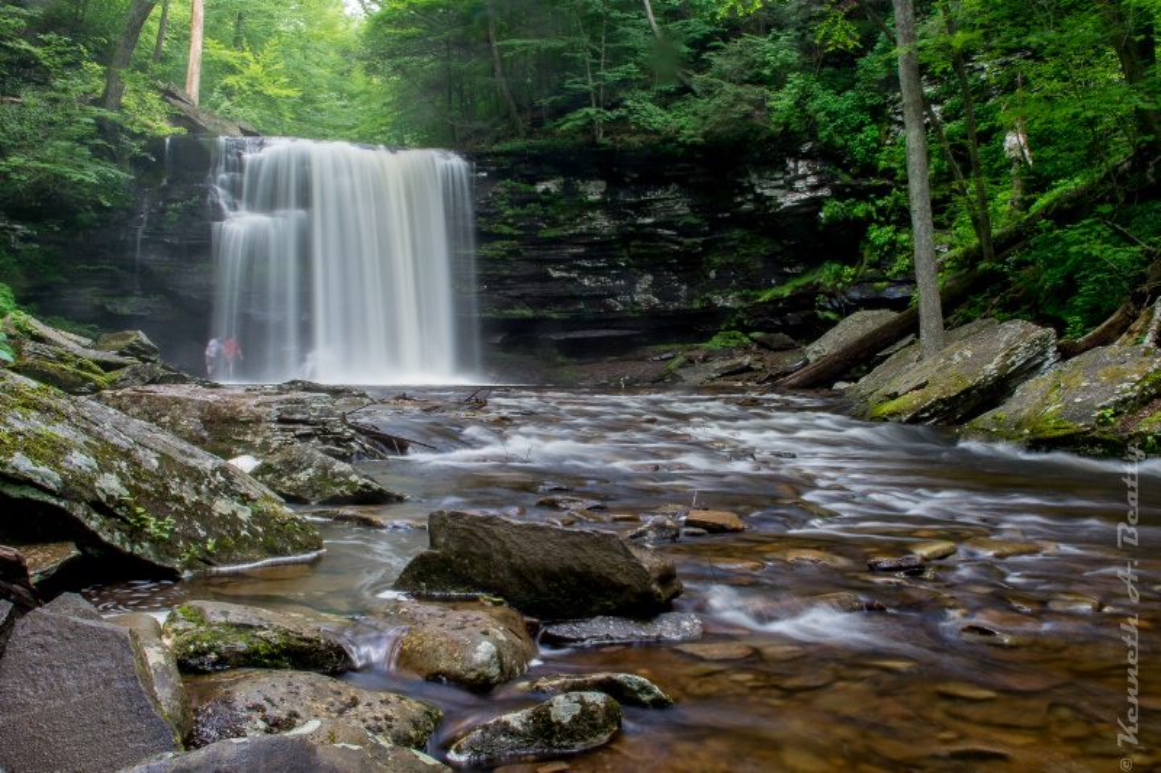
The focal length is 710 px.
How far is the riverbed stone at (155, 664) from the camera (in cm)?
208.6
